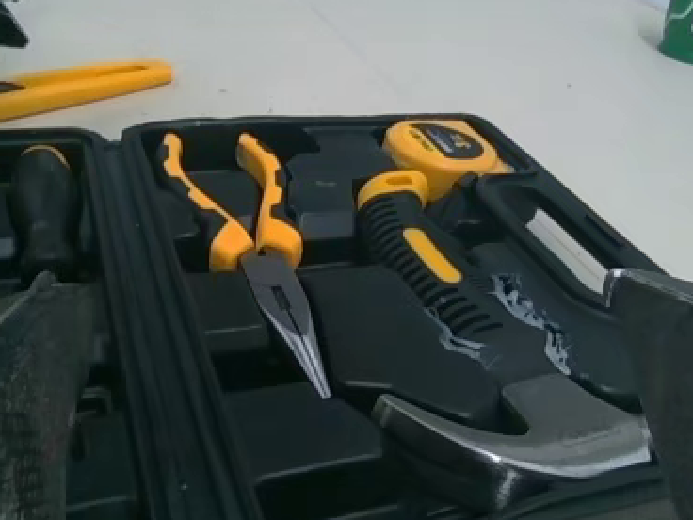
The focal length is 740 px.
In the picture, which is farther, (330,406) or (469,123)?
(469,123)

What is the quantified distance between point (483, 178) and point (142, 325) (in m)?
0.17

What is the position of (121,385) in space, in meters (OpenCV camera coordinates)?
(-0.063, 0.035, 0.204)

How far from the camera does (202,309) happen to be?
9.25 inches

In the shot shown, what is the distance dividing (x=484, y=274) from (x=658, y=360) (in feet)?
0.60

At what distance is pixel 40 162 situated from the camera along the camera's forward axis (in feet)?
0.94

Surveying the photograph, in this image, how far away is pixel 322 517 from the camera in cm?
19.6

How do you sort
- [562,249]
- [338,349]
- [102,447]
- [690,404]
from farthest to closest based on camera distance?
1. [562,249]
2. [338,349]
3. [102,447]
4. [690,404]

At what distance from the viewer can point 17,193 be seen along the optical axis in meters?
0.27

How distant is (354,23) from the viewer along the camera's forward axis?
588 mm

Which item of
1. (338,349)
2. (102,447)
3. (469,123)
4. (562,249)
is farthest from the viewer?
(469,123)

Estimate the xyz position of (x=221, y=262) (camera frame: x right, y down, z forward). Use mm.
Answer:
(-45, 1, 261)

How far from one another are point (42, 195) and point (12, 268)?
3.2 cm

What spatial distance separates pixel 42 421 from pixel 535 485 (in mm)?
153

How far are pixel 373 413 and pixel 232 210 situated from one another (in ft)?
0.37

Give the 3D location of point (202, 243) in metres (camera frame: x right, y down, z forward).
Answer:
(-0.053, -0.006, 0.268)

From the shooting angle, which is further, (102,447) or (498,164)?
(498,164)

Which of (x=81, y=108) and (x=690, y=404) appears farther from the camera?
(x=81, y=108)

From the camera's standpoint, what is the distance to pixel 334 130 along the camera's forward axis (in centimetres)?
35.7

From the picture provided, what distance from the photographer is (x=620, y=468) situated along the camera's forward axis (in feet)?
0.68

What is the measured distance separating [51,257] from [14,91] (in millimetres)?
169

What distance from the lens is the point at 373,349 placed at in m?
0.23

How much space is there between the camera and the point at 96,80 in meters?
0.40
